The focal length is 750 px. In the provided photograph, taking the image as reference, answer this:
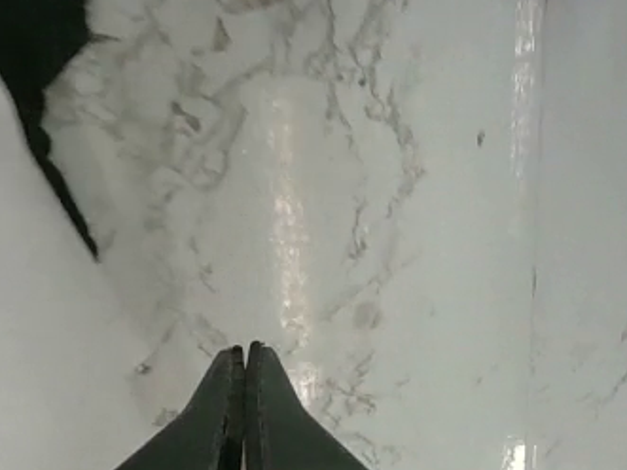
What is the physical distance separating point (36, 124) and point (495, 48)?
17.6 cm

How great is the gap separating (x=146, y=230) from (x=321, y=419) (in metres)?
0.115

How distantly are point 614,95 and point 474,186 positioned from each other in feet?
0.233

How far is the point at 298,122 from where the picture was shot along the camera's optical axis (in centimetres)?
28.2

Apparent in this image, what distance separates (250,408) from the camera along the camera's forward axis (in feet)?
0.355

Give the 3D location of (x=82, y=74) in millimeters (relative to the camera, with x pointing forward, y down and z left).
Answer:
(253, -55, 80)

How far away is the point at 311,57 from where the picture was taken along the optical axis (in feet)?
0.908

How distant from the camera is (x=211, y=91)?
0.881ft

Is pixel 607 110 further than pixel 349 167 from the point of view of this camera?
Yes

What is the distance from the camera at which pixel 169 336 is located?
28.8 cm

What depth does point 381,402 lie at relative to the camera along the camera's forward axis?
0.329m

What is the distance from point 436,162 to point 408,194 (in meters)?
0.017

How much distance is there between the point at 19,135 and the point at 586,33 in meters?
0.226

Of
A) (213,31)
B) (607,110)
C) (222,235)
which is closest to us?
(213,31)

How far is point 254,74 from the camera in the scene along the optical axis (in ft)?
0.891

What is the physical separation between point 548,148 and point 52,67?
20.1 centimetres

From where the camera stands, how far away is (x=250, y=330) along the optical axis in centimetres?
29.9

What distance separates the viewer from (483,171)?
1.025 feet

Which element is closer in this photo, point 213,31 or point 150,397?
point 213,31

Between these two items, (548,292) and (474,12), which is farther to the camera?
(548,292)

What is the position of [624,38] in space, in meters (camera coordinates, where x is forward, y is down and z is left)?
(0.316, -0.079, -0.126)

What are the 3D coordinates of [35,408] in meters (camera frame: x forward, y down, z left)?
(0.205, 0.050, 0.080)

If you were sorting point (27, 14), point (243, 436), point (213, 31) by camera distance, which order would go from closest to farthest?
1. point (243, 436)
2. point (27, 14)
3. point (213, 31)
